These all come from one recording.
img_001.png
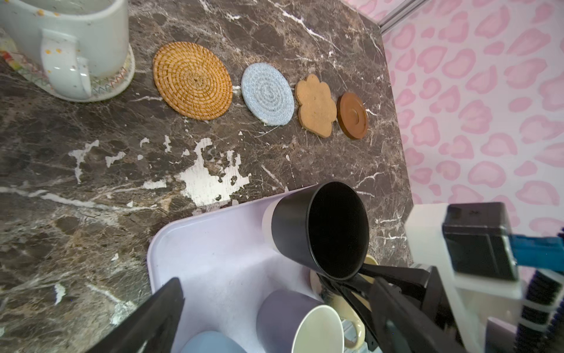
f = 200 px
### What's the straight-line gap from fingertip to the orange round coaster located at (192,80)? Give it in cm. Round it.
28 cm

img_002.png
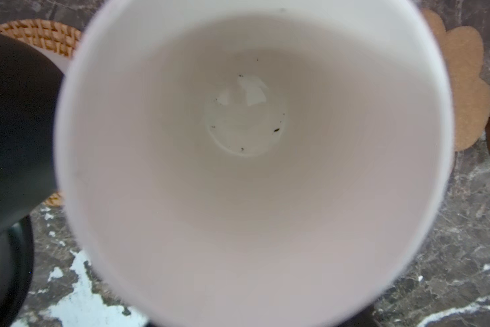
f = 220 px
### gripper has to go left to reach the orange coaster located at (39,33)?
yes

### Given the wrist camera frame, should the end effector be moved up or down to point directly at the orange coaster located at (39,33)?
up

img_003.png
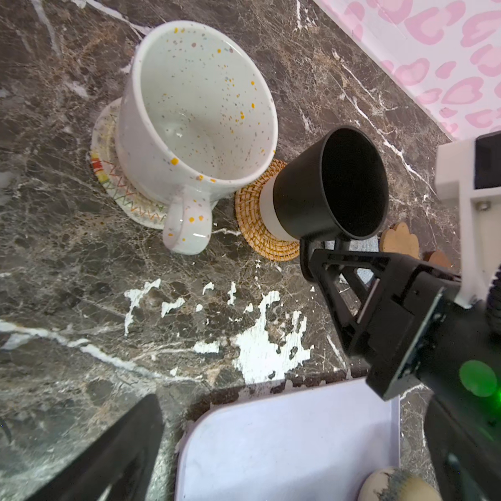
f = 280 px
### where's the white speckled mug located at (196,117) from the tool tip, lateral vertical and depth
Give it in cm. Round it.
left 8 cm / up 7 cm / forward 20 cm

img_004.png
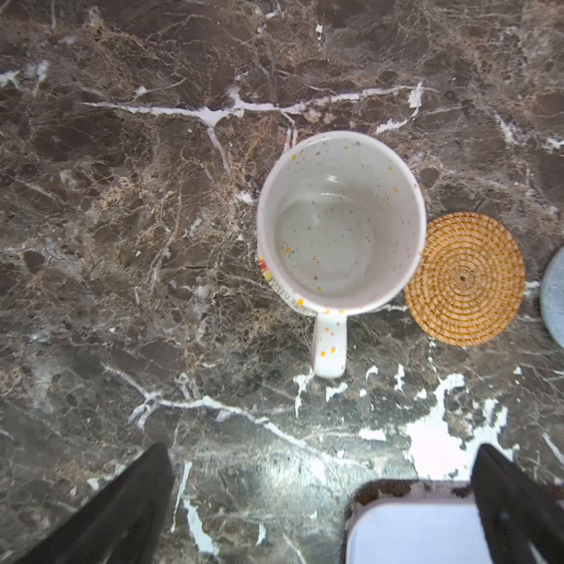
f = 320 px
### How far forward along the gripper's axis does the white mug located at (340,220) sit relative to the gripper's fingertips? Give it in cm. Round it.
19 cm

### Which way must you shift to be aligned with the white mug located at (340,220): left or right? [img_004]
right

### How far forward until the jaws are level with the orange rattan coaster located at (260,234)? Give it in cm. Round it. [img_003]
21 cm

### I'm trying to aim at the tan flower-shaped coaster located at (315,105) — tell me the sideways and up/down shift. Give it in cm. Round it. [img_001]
right 9 cm / up 3 cm

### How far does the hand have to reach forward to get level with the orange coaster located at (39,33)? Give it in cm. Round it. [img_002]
8 cm

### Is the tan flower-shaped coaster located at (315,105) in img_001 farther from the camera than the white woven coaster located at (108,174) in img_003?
yes

